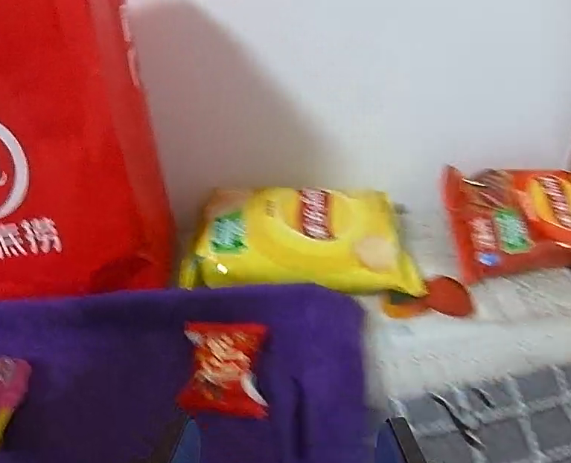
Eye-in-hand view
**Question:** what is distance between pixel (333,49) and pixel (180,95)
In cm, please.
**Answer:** 13.8

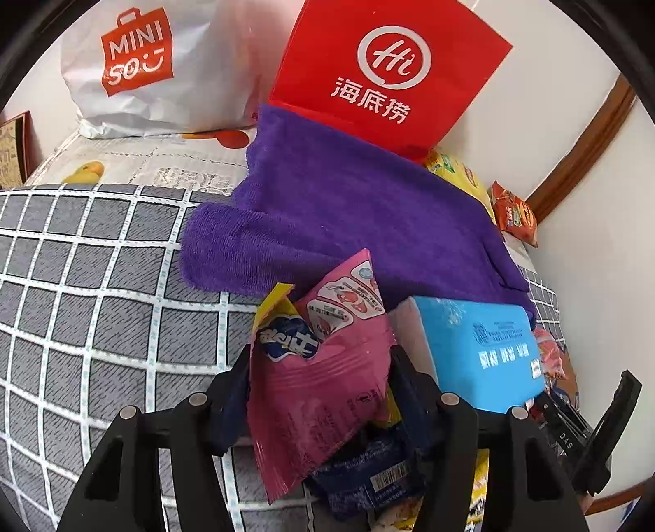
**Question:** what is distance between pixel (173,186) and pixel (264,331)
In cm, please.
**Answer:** 15.8

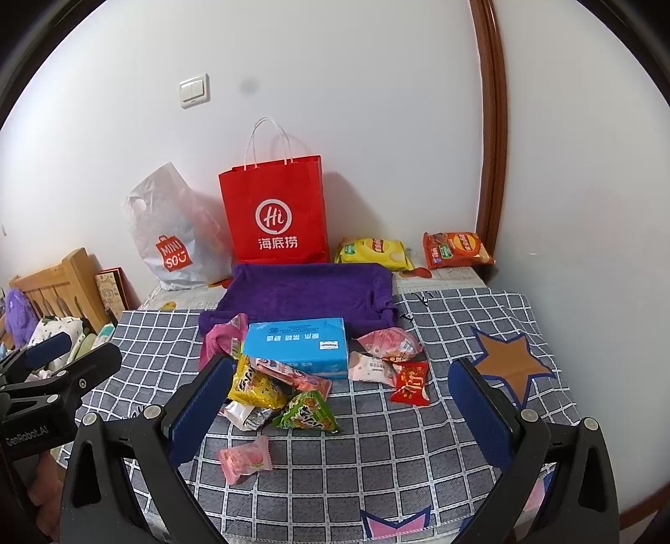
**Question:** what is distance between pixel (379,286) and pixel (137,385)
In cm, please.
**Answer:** 52.0

